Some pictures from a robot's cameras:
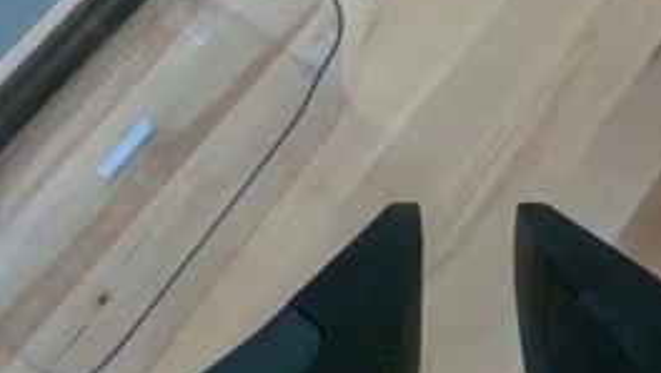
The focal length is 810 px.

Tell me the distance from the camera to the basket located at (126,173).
about 19.3 inches
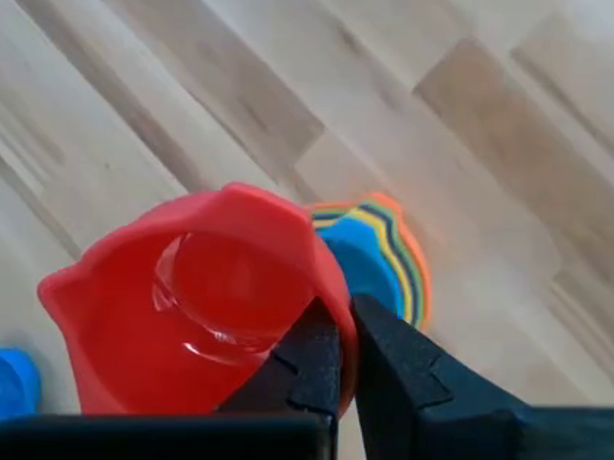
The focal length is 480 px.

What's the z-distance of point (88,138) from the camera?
about 12.1 inches
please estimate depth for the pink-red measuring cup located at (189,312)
about 4.8 inches
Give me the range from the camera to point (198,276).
about 4.6 inches
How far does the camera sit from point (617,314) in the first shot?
about 2.9 inches
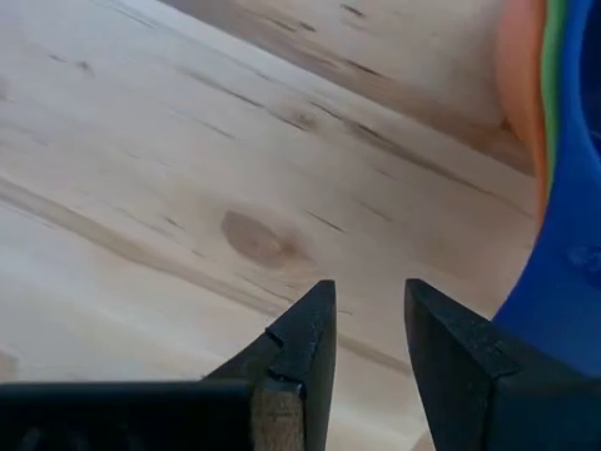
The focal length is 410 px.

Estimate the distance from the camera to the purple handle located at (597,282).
about 2.9 inches
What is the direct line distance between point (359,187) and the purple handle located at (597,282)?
about 3.2 inches
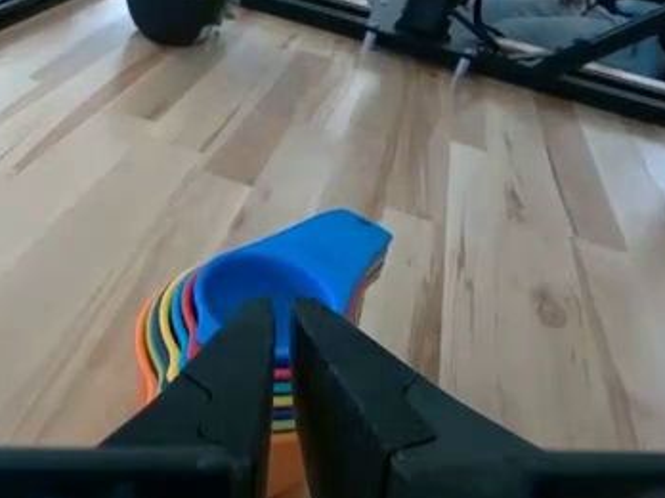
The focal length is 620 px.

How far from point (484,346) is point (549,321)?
about 2.2 inches
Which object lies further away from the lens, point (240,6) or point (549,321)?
point (240,6)
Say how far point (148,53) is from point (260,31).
about 6.5 inches
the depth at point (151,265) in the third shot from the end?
about 4.5 inches
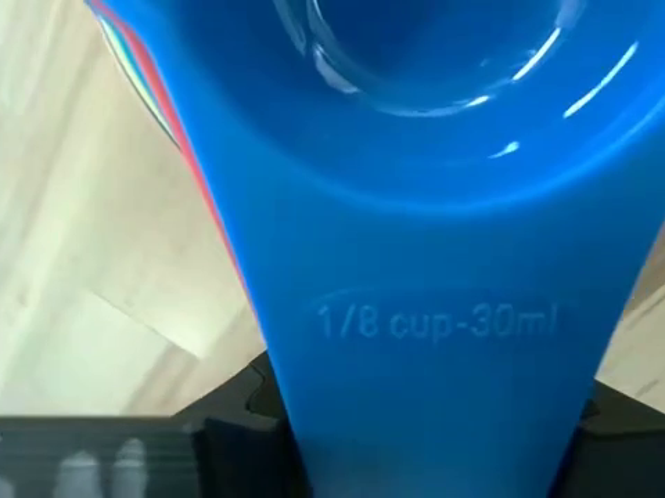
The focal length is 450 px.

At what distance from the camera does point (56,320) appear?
about 5.9 inches
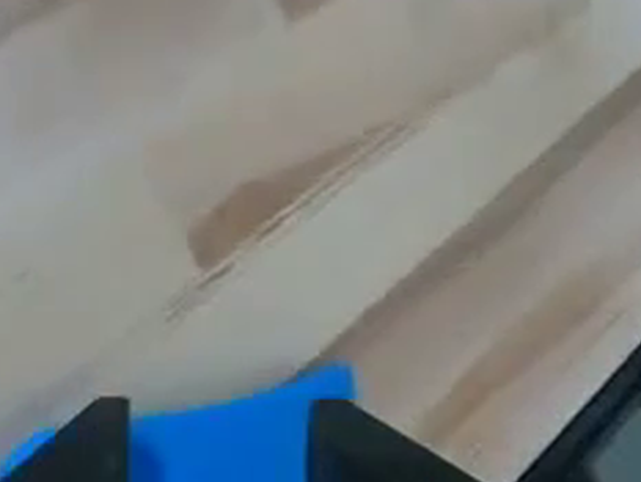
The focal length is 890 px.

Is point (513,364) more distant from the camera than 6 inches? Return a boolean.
true
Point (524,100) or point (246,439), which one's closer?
point (246,439)
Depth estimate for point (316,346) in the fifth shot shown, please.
about 2.3 inches
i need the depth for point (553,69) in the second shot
about 9.0 inches
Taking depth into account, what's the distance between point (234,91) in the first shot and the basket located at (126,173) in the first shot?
about 3.1 inches
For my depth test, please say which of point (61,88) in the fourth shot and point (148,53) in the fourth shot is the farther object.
point (148,53) in the fourth shot
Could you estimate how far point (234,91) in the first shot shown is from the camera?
about 19.5 inches
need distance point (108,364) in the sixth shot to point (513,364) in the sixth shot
about 6.4 inches
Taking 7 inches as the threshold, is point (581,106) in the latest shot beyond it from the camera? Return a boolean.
true
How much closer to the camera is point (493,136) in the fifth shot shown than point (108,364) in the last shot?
6.9 inches
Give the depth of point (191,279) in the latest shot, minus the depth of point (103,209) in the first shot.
-9.4 inches
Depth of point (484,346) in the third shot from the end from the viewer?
about 14.0 inches
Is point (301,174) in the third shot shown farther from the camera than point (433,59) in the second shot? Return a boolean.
false
